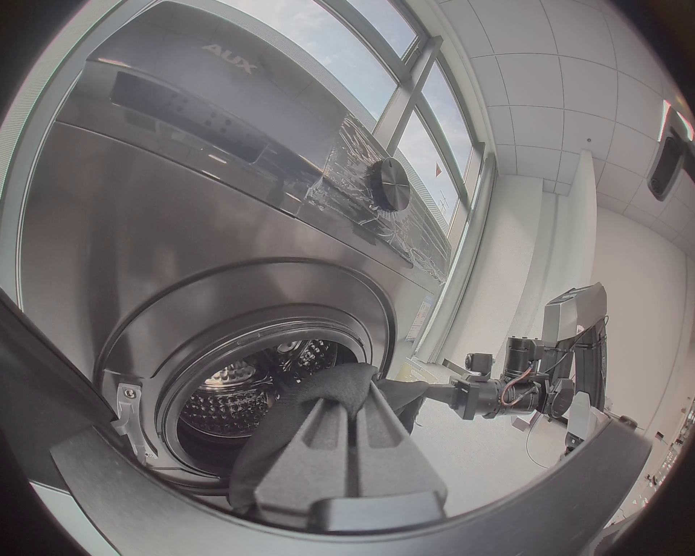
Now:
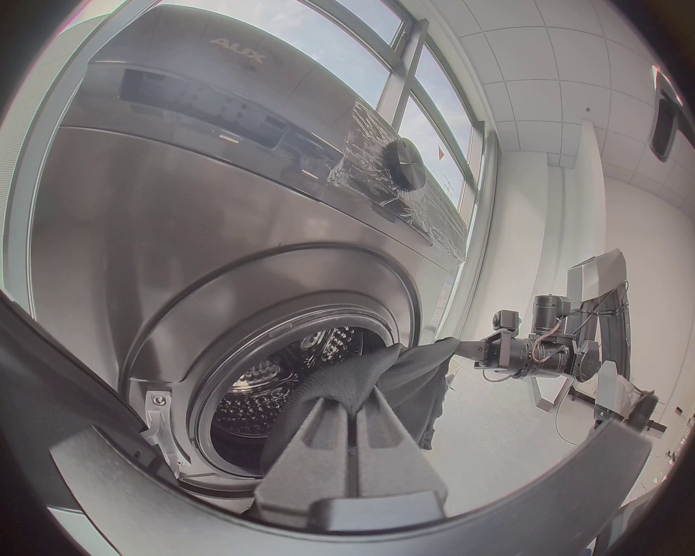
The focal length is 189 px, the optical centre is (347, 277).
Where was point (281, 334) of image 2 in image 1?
[251, 341]
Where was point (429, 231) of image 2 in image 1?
[410, 251]
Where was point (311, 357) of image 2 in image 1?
[287, 361]
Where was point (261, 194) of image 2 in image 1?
[240, 208]
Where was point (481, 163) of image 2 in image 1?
[477, 183]
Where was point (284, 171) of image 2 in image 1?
[265, 186]
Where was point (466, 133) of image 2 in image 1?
[465, 152]
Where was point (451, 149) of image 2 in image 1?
[449, 167]
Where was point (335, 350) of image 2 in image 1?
[311, 356]
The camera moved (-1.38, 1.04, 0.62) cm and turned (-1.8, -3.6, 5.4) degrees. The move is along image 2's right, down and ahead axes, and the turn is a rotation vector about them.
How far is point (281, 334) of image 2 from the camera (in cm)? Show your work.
Same point in image 1: (251, 341)
Lens distortion: too large to triangulate
Depth: about 16.0 cm
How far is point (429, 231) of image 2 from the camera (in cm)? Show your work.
Same point in image 1: (410, 251)
Lens distortion: small
Corrected for the turn = (410, 251) rotated by (1.8, 3.6, -5.4) degrees = (421, 238)
Shift in x = 421 - 429 = -8 px, too small to triangulate
Depth: about 25.0 cm
